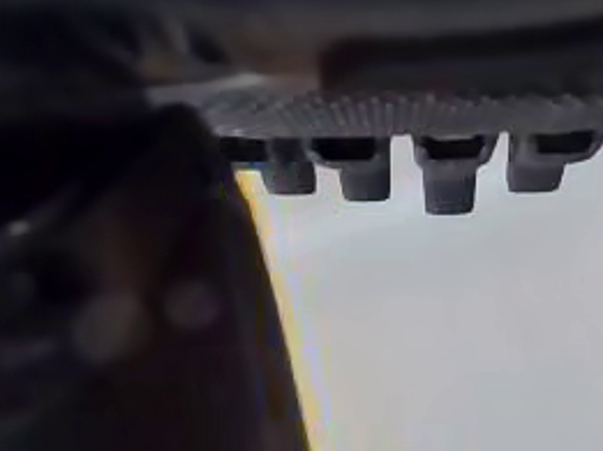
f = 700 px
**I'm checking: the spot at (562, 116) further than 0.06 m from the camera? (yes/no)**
yes

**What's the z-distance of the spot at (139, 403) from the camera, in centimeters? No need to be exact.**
~7 cm

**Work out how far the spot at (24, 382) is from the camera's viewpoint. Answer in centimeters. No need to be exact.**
~6 cm

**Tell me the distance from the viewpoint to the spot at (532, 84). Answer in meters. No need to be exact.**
~0.06 m

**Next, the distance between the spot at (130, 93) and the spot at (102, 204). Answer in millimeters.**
~11 mm

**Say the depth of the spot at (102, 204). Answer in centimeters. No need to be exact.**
~6 cm

